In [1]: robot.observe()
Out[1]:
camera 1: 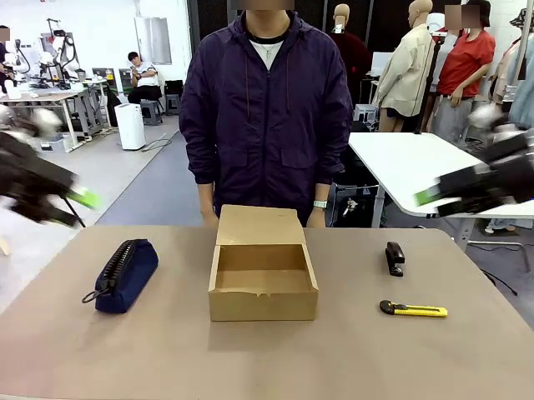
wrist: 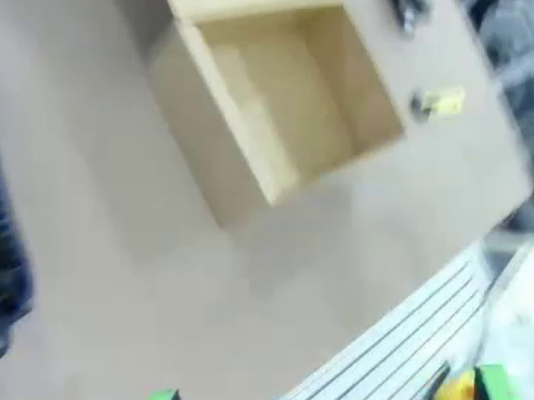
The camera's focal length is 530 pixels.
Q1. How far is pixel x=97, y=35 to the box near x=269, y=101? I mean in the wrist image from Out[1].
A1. 21.0 centimeters

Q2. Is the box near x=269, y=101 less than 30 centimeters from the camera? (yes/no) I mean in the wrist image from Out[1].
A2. no

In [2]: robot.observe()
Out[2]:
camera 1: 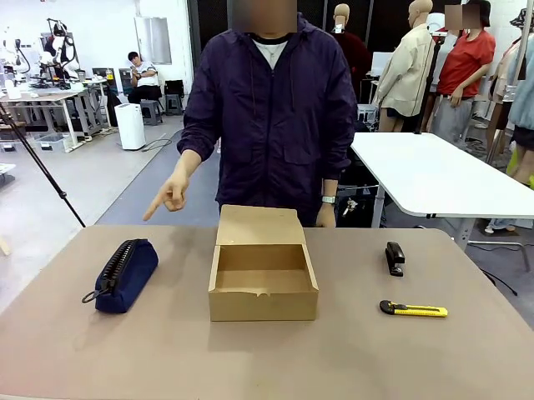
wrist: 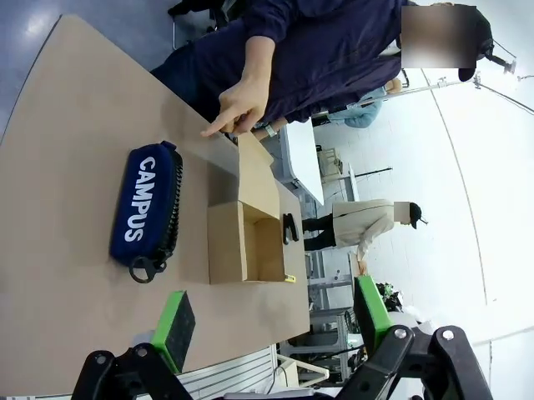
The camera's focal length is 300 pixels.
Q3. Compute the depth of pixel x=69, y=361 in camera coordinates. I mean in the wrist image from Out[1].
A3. 40.7 centimeters

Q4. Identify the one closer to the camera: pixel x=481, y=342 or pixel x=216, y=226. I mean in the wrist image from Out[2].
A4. pixel x=216, y=226

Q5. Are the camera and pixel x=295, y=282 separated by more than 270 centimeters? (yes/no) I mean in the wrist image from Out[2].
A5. no

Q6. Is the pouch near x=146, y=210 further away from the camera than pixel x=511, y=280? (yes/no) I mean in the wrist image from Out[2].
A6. no

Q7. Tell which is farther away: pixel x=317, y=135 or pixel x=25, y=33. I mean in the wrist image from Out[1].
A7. pixel x=317, y=135

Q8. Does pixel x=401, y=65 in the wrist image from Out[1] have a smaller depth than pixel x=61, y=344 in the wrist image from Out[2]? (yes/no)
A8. no

